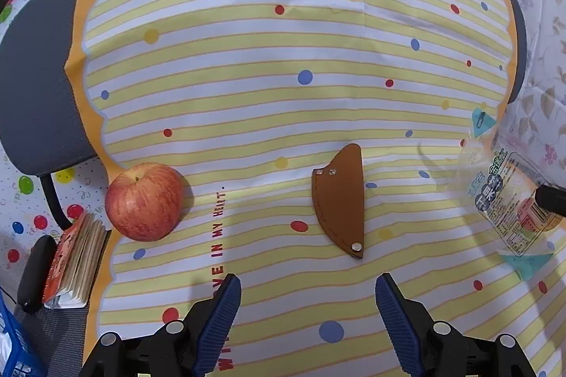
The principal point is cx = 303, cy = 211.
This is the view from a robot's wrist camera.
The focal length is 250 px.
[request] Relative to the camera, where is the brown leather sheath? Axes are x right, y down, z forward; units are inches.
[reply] (1.2, -0.6, 9.0)
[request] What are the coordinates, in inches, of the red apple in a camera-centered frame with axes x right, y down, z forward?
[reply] (-5.3, -0.5, 6.8)
